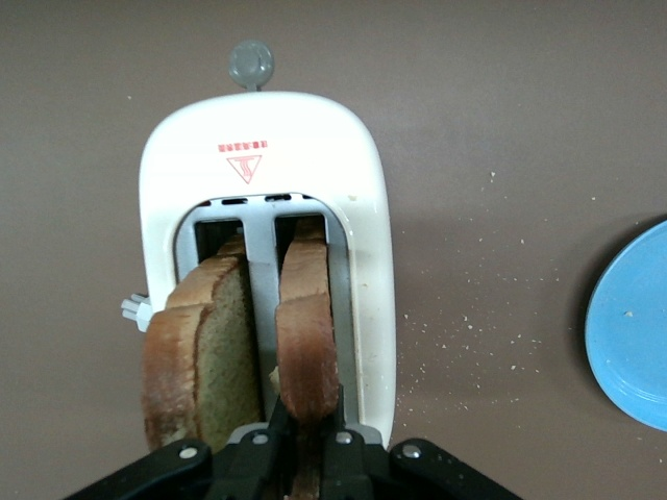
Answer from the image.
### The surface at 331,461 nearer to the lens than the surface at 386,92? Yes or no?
Yes

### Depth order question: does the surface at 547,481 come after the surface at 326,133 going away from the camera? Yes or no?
Yes

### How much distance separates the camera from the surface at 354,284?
0.200 metres

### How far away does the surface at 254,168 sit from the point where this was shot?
0.193 metres

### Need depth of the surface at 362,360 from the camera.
0.206 metres

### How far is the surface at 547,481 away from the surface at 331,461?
0.391 metres

